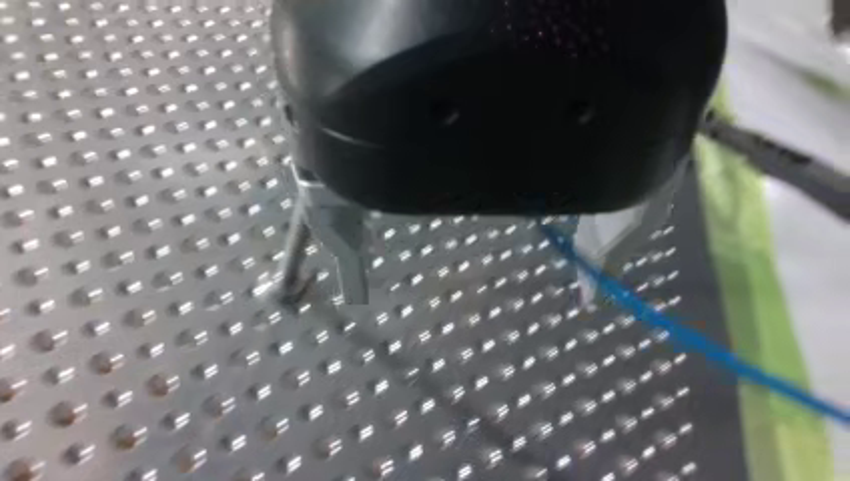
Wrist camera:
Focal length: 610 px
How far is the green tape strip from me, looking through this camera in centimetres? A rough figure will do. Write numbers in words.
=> thirty centimetres
